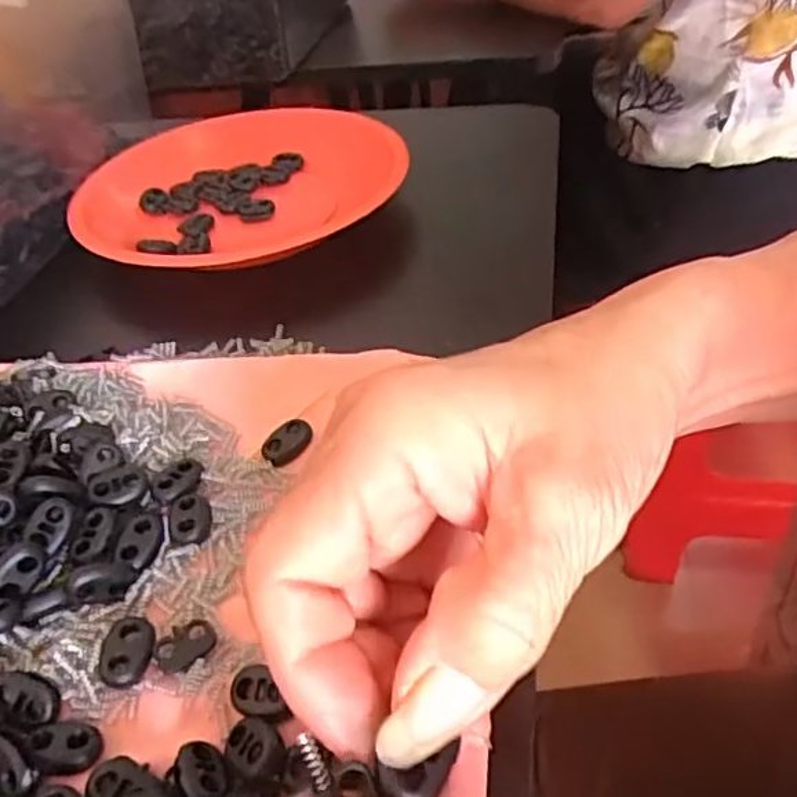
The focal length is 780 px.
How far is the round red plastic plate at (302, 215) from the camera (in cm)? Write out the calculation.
Endpoints: (65, 218), (409, 160)
True size ≈ 20.5 cm
Size in pixels = √((409 - 65)² + (218 - 160)²) = 349 px
Distance from the camera = focal length · true size / size in pixels = 780 · 20.5 / 349 = 45.8 cm
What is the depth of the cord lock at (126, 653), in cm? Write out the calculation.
Endpoints: (125, 617), (125, 688)
True size ≈ 2.2 cm
Size in pixels = 688 - 617 = 71 px
Distance from the camera = focal length · true size / size in pixels = 780 · 2.2 / 71 = 24.2 cm
